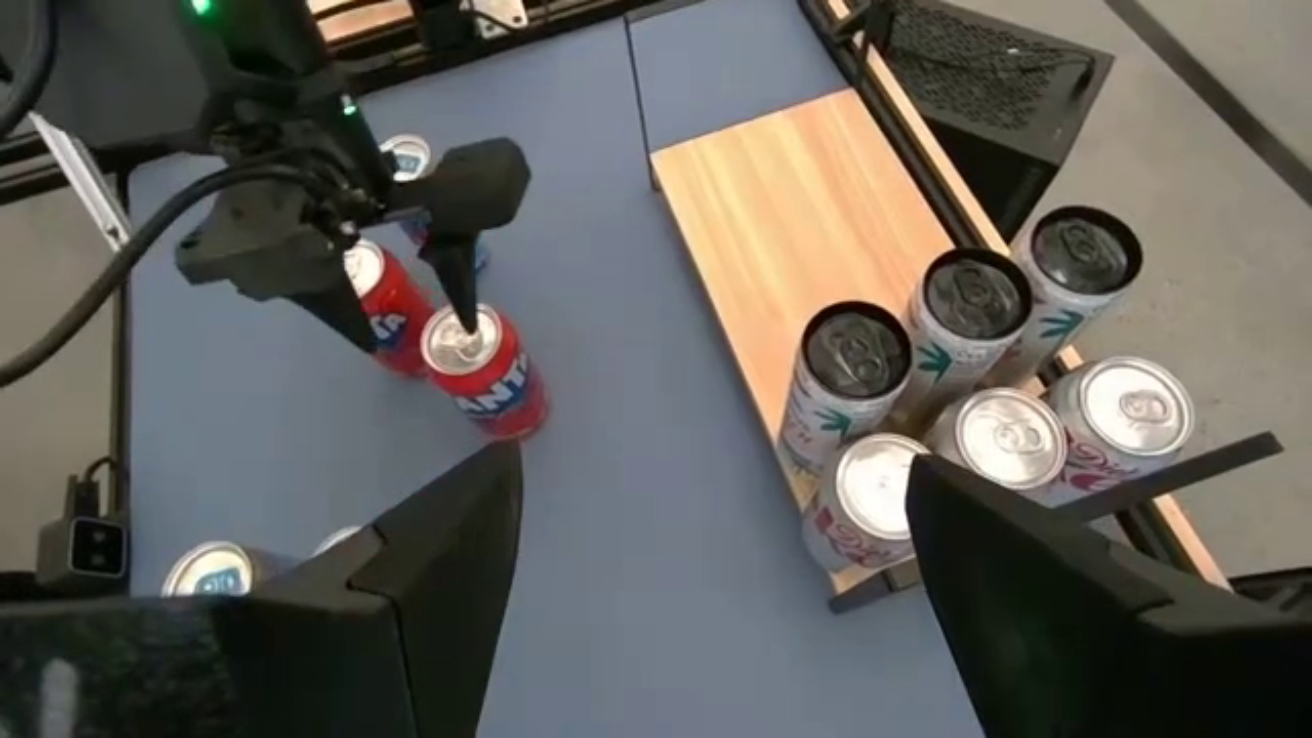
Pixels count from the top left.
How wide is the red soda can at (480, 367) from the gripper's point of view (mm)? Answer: About 59 millimetres.
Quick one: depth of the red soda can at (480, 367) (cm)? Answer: About 43 centimetres.
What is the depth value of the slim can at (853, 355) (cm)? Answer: About 33 centimetres.
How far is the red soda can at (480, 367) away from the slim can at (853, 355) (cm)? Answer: About 23 centimetres.
